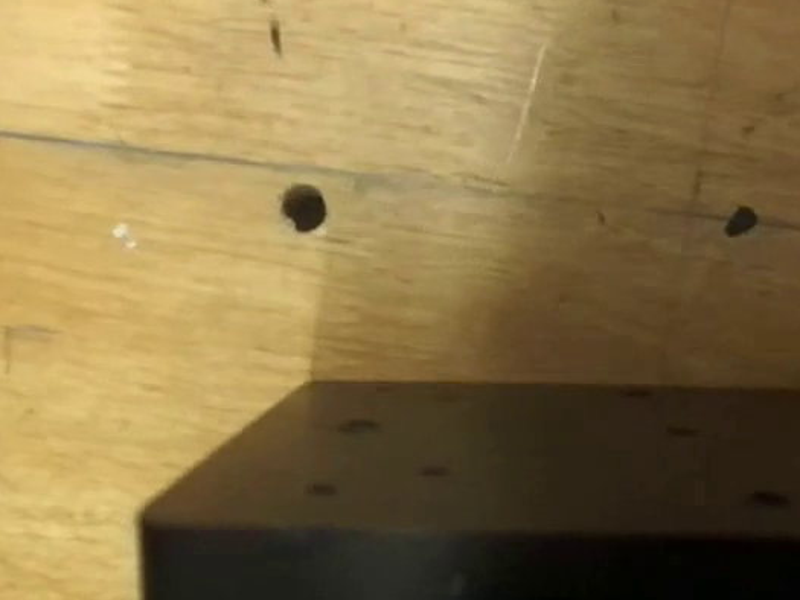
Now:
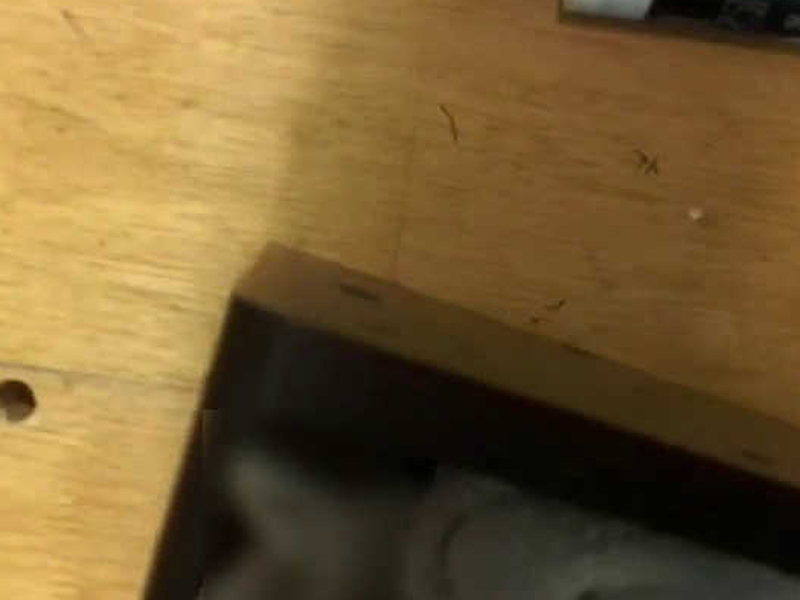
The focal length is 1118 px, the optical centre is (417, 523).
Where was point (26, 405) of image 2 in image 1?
[316, 213]
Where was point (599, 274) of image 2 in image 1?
out of view
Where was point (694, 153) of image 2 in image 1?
out of view
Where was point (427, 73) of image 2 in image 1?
out of view
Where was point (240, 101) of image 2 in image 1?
out of view
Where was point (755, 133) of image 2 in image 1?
out of view
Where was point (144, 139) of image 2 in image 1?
out of view
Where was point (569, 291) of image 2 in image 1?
out of view
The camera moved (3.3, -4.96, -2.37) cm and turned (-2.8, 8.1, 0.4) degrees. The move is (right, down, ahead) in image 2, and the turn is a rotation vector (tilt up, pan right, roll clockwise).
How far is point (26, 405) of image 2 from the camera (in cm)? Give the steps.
Same point in image 1: (316, 213)
Lens distortion: small
With the camera's turn undone = (316, 213) rotated by (2.8, -8.1, -0.4) degrees = (148, 146)
Shift in y = 146 − 405 = -259 px
Pixels from centre = 146 − 523 = -377 px
Depth = (focal length × move down − pixels from centre × move ahead) / shift = (1118 × (-4.96) − (-377) × (-2.37)) / (-259) = (-5545.28 − 893.49) / (-259) = -6438.77 / (-259) = 24.9 cm
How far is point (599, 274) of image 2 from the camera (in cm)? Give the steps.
Same point in image 1: out of view, so can't triangulate
Estimated depth ≈ 25.2 cm
